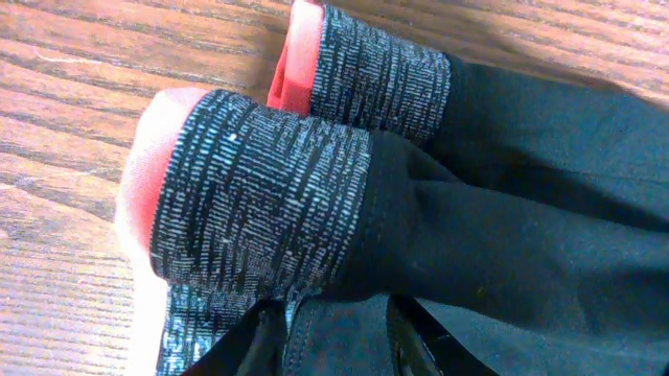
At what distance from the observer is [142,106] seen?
0.124 meters

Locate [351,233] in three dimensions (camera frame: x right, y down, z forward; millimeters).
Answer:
(3, 11, 81)

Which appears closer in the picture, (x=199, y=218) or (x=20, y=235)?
(x=199, y=218)

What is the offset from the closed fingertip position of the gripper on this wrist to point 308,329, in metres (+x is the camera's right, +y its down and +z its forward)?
(-0.010, 0.018, 0.028)

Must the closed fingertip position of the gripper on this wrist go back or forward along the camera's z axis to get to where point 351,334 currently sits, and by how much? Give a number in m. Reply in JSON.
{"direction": "forward", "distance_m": 0.031}

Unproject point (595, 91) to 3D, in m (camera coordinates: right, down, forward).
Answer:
(0.099, -0.038, 0.130)

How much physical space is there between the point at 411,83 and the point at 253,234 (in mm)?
70

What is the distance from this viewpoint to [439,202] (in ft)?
0.329

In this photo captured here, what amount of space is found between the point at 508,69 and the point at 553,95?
0.75 inches

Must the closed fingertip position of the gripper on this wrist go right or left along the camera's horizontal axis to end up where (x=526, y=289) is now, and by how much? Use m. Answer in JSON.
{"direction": "right", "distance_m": 0.062}

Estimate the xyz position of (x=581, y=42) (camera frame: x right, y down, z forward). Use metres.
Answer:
(0.093, -0.056, 0.129)

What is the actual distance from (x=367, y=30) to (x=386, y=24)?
0.076 ft

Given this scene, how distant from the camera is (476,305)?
0.351ft

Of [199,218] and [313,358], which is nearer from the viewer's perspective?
[199,218]

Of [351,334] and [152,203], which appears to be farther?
[351,334]

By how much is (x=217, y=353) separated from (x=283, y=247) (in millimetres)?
27

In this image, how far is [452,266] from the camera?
9.9 centimetres

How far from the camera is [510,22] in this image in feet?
0.415

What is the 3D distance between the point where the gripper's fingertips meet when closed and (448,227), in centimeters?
4.1

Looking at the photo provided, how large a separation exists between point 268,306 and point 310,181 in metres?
0.032

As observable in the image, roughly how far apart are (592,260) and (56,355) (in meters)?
0.207

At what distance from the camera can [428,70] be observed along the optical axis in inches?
4.38

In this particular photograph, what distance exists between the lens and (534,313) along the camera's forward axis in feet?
0.371

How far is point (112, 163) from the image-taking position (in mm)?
126

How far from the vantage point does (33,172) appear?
0.411 feet
